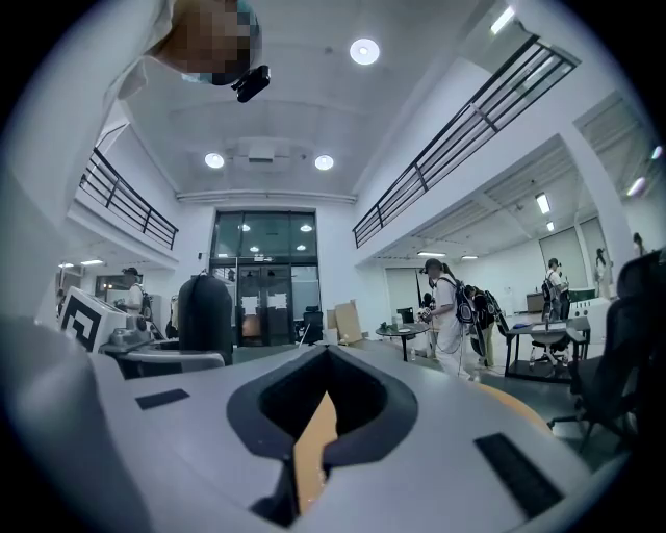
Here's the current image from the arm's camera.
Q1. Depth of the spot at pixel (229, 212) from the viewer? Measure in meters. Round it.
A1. about 4.6 meters

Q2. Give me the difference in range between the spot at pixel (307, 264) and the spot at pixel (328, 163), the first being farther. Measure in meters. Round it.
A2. about 0.9 meters

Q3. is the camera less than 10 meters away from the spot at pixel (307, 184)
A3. yes

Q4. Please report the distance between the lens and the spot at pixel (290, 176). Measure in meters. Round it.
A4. about 4.3 meters

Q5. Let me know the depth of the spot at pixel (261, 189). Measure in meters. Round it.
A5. about 4.6 meters

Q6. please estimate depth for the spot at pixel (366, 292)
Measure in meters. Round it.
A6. about 4.7 meters

